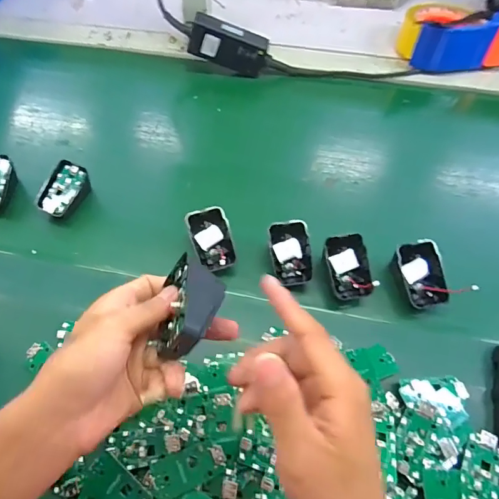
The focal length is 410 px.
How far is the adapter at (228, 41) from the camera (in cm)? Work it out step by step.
Edges: (190, 32), (266, 63)
True size ≈ 12.5 cm
Size in pixels = √((266 - 190)² + (63 - 32)²) = 82 px
Distance from the camera = focal length · true size / size in pixels = 410 · 12.5 / 82 = 62.5 cm
